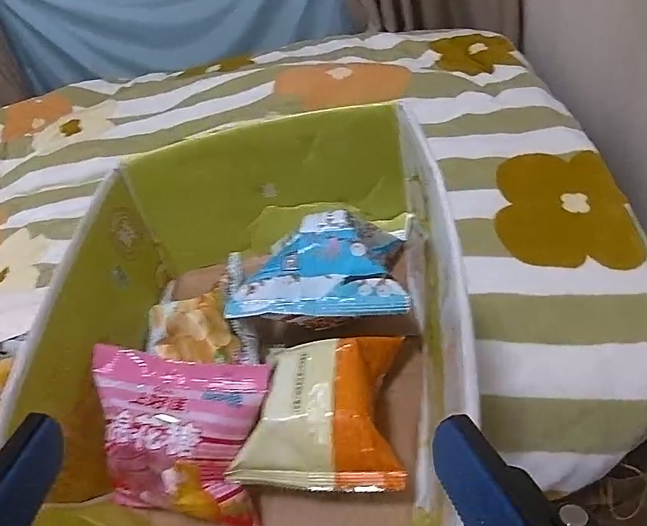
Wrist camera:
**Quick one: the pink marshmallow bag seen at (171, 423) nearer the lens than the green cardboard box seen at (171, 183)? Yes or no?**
Yes

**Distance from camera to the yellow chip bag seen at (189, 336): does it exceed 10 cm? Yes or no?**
Yes

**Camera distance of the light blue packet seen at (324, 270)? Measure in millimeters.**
~287 mm

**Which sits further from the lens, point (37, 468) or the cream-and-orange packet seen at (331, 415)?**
The cream-and-orange packet seen at (331, 415)

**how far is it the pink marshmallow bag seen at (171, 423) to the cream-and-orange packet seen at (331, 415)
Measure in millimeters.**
~92 mm

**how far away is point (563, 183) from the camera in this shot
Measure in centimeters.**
~64.7 cm

